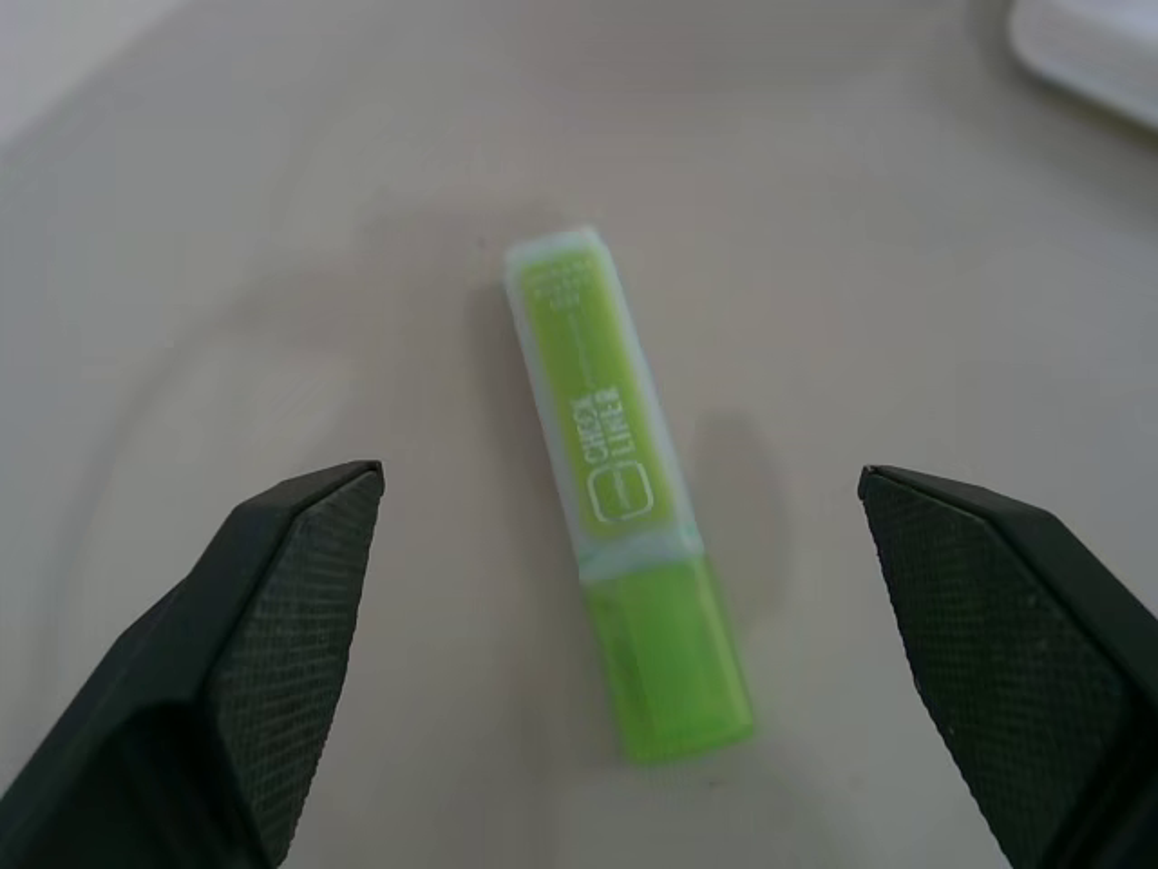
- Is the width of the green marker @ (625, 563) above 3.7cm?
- nope
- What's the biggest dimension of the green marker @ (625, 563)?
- It comes to about 10.3cm.
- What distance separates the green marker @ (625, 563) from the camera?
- Its depth is about 12.4cm.
